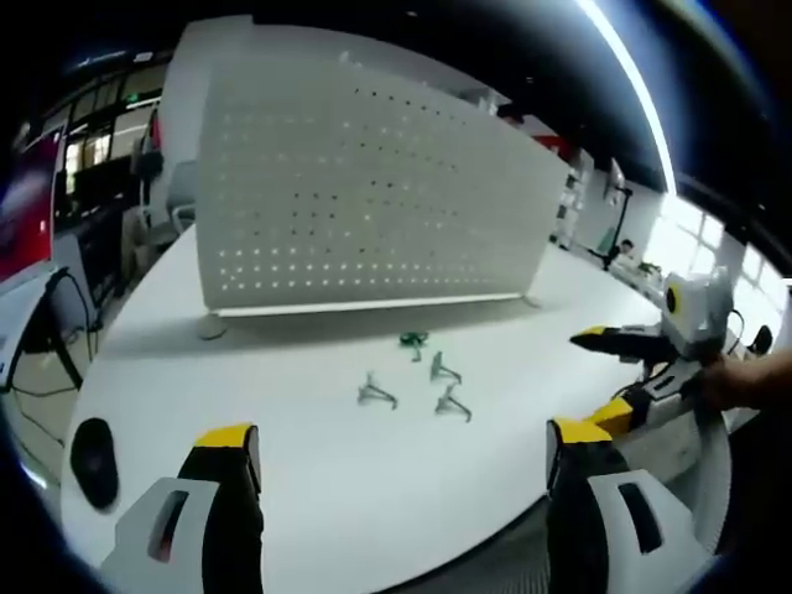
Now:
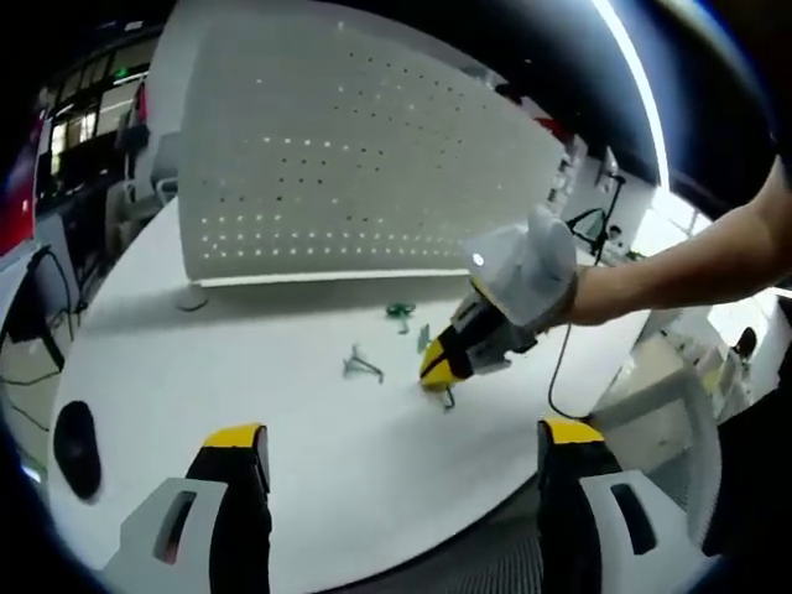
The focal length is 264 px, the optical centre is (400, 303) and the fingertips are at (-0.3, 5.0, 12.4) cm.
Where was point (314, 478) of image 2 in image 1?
[325, 496]
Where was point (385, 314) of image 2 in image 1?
[399, 343]
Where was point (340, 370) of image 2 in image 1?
[355, 397]
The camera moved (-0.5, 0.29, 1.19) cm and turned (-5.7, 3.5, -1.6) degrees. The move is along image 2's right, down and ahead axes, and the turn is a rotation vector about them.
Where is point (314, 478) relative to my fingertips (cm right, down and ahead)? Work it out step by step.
Same point in image 1: (325, 496)
Lens distortion: too large to triangulate
Depth ≈ 16.8 cm
Right of the camera ≈ -6.8 cm
Down from the camera ≈ 13.9 cm
Offset = (right, down, depth) - fingertips = (-6.8, 13.9, 16.8) - (-0.3, 5.0, 12.4) = (-6.5, 8.9, 4.4) cm
Would closing now pinch that exact spot? no
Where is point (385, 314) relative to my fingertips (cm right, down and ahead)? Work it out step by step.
Same point in image 1: (399, 343)
Lens distortion: small
Without the rotation = (399, 343) rotated by (5.7, -3.5, 1.6) degrees = (382, 316)
Disparity in x = 382 - 385 = -3 px, too small to triangulate
Depth ≈ 37.0 cm
Right of the camera ≈ -2.0 cm
Down from the camera ≈ 1.7 cm
Offset = (right, down, depth) - fingertips = (-2.0, 1.7, 37.0) - (-0.3, 5.0, 12.4) = (-1.7, -3.3, 24.6) cm
Would closing now pinch that exact spot? no
